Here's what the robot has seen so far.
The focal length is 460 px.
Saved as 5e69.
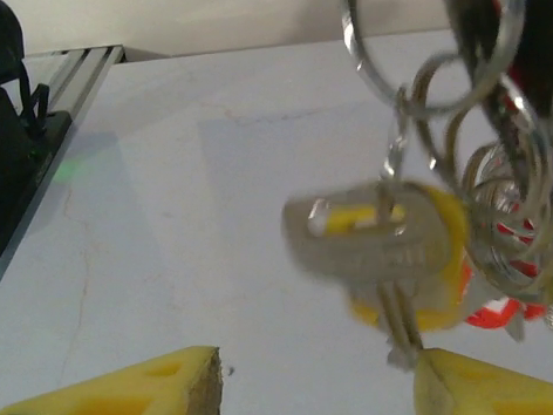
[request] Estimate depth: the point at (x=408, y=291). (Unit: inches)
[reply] 2.9 inches.
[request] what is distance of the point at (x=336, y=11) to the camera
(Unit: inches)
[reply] That's 24.8 inches.
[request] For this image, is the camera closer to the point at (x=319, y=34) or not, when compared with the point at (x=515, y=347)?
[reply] no
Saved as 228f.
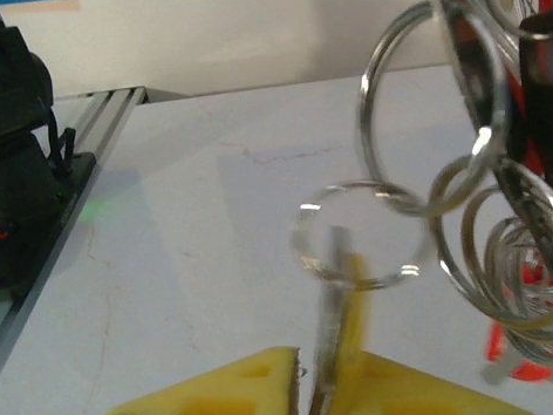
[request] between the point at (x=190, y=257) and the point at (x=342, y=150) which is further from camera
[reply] The point at (x=342, y=150) is further.
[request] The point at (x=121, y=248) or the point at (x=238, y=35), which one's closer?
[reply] Pretty sure it's the point at (x=121, y=248).
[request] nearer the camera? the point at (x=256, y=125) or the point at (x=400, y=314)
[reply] It looks like the point at (x=400, y=314) is nearer.
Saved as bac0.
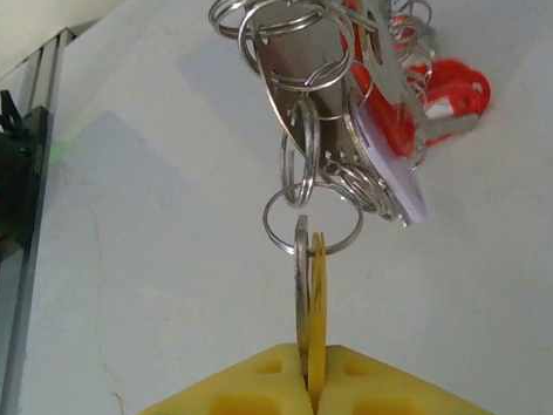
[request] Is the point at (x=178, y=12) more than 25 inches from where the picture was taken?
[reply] no
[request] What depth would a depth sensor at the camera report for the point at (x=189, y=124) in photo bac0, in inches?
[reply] That's 12.6 inches.
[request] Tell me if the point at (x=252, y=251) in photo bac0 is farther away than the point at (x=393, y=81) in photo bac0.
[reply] yes
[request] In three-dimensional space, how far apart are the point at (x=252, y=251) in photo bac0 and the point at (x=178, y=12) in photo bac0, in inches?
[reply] Approximately 12.9 inches.
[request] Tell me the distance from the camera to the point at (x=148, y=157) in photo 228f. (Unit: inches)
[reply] Somewhere near 18.6 inches.
